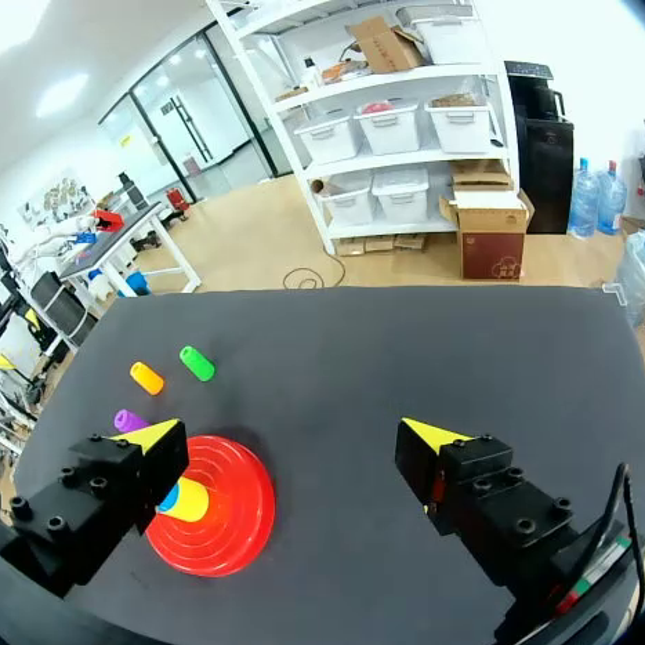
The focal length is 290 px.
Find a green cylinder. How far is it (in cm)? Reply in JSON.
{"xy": [196, 362], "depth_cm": 40.0}
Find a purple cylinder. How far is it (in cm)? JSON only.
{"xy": [129, 421], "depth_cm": 34.2}
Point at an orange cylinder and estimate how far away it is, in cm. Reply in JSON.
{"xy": [144, 376], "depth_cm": 41.8}
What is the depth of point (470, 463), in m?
0.062
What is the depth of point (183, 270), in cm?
234.3
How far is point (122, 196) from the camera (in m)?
2.914
